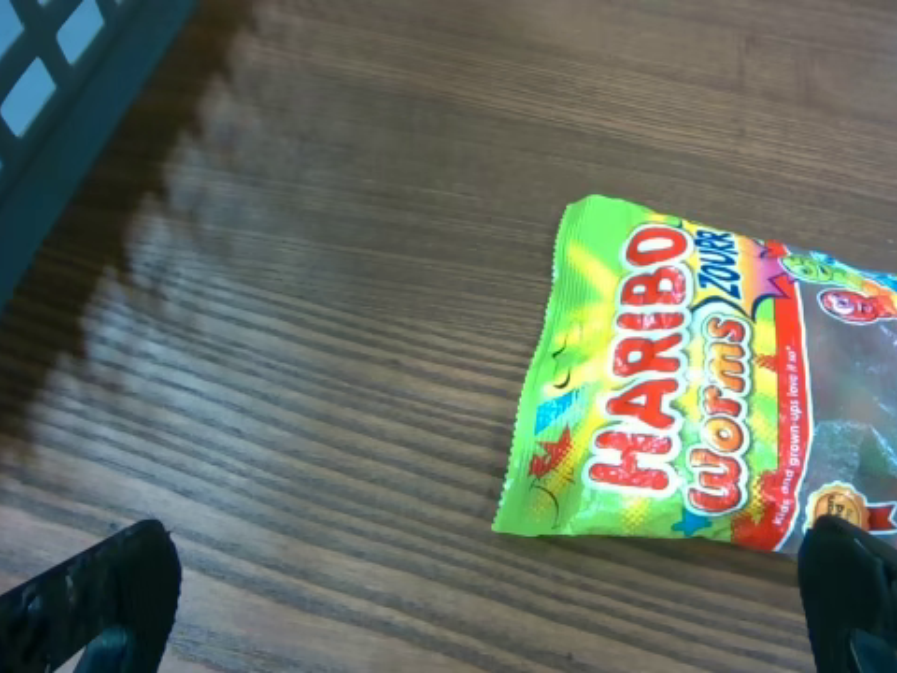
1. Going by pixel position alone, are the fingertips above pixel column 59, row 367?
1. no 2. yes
1
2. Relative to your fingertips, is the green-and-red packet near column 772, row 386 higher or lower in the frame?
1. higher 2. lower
1
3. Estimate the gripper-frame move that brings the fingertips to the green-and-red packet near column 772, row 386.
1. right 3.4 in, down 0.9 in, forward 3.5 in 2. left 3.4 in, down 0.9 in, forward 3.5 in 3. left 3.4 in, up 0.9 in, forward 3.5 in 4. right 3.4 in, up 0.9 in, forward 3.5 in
1
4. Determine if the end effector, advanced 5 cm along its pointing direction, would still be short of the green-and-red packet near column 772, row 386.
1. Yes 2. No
1
